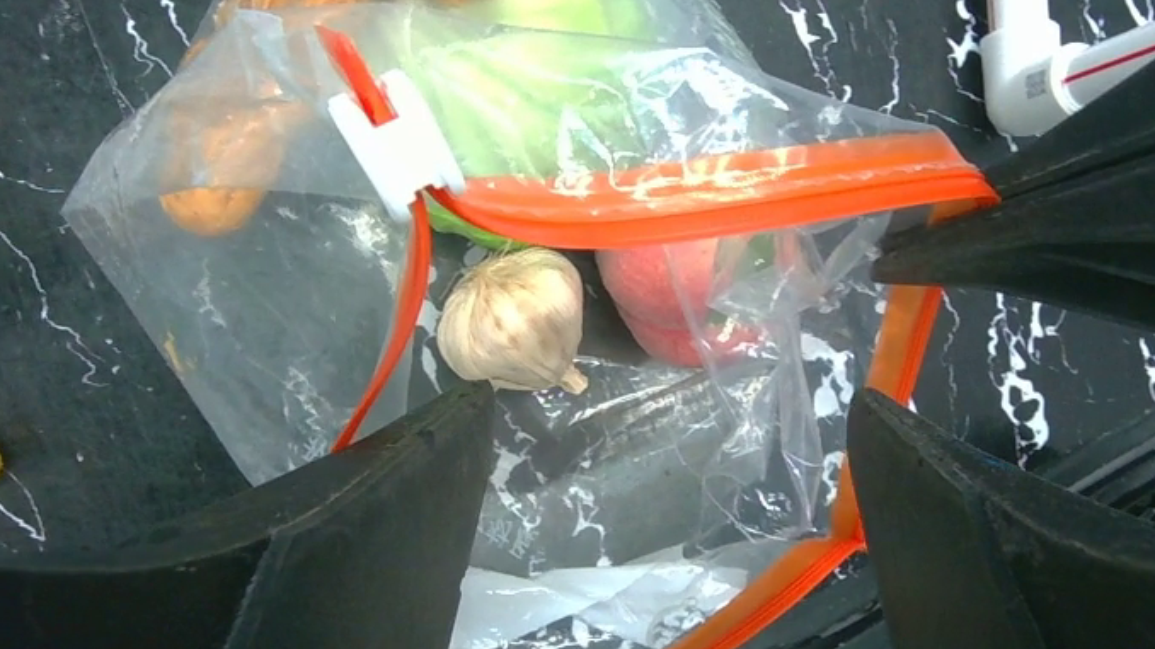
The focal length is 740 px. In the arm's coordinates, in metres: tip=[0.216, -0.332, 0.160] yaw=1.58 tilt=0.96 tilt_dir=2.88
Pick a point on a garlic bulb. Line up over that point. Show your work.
Garlic bulb: at (508, 331)
Going straight down, the gripper lands at: (572, 382)
Error right in the image ~ -0.021 m
Error up in the image ~ 0.015 m
Image right, in the arm's axes = (cos(yaw), sin(yaw)) = (cos(1.58), sin(1.58)) = (-0.009, 1.000)
Image up, in the arm's axes = (-sin(yaw), cos(yaw)) = (-1.000, -0.009)
Move = error right * image right + error up * image up = -0.021 * (-0.009, 1.000) + 0.015 * (-1.000, -0.009) = (-0.015, -0.021) m
New position = tip + move = (0.216, -0.332) + (-0.015, -0.021) = (0.201, -0.353) m
Length of the move = sqrt((-0.015)**2 + (-0.021)**2) = 0.026 m
Lined up before moving (within 0.02 m)? 0.026 >= 0.02, so no
